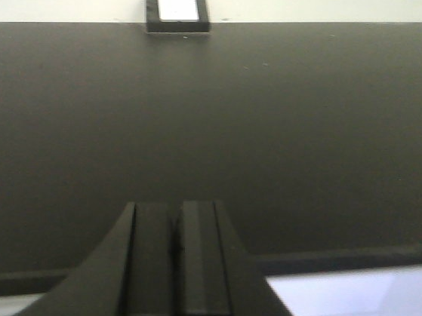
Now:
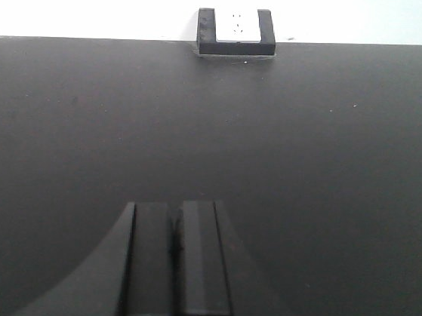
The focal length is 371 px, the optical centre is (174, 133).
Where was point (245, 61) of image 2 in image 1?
[186, 37]
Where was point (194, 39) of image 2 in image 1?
[142, 20]
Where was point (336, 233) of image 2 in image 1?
[230, 133]
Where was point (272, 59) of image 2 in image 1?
[209, 35]
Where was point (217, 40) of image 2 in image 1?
[161, 20]
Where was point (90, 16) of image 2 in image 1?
[51, 2]
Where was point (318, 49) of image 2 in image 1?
[246, 26]
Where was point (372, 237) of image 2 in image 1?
[254, 134]
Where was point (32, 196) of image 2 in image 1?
[11, 123]
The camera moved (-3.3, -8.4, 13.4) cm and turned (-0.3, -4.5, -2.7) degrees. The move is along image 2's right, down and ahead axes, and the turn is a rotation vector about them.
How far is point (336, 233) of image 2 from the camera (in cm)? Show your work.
Match in image 1: (230, 133)
Lens distortion: small
Without the rotation = (230, 133) rotated by (0.3, 4.5, 2.7) degrees = (260, 134)
Parallax in y = 134 - 233 = -99 px
Pixels from centre = 134 - 133 = 1 px
Depth = (focal length * move down - pixels from centre * move ahead) / parallax = (371 * (-8.4) - 1 * 13.4) / (-99) = (-3116.4 - 13.4) / (-99) = -3129.8 / (-99) = 31.6 cm
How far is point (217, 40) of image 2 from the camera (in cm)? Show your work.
Match in image 1: (161, 20)
Lens distortion: small
Without the rotation = (161, 20) rotated by (0.3, 4.5, 2.7) degrees = (196, 18)
Parallax in y = 18 - 40 = -22 px
Pixels from centre = 18 - 133 = -115 px
Depth = (focal length * move down - pixels from centre * move ahead) / parallax = (371 * (-8.4) - (-115) * 13.4) / (-22) = (-3116.4 - (-1541)) / (-22) = -1575.4 / (-22) = 71.6 cm
